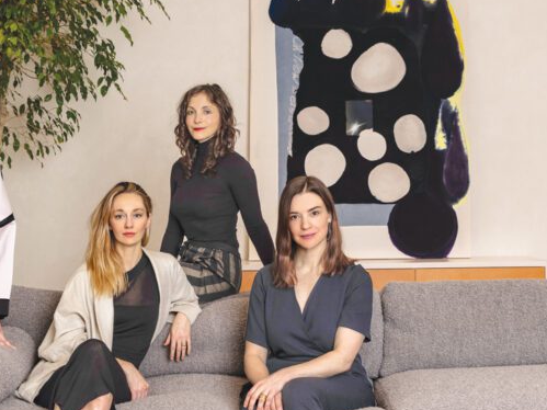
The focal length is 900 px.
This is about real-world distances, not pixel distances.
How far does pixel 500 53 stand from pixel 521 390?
2769 mm

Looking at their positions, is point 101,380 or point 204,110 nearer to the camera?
point 101,380

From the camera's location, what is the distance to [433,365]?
11.1 feet

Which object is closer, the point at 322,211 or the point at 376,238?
the point at 322,211

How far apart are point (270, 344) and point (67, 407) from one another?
2.44 feet

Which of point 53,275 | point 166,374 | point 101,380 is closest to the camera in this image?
point 101,380

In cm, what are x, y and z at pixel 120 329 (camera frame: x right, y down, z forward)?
(-53, 43, 306)

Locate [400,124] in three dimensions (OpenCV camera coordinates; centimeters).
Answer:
(71, -45, 514)

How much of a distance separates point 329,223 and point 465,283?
2.43 feet

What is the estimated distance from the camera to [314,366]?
2.88 metres

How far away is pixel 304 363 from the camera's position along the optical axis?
292cm

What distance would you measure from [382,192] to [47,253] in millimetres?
1909

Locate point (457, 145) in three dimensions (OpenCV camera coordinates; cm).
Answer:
(103, -34, 516)

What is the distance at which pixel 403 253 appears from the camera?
511 cm

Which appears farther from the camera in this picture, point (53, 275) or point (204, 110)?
point (53, 275)

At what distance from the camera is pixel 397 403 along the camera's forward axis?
2909 millimetres

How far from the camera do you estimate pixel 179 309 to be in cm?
324

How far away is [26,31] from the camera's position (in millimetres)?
3877

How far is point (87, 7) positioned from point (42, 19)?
1.05 ft

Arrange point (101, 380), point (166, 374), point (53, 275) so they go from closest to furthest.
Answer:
point (101, 380)
point (166, 374)
point (53, 275)

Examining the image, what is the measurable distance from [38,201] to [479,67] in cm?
260

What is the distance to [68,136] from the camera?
478cm

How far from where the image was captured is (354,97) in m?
5.11
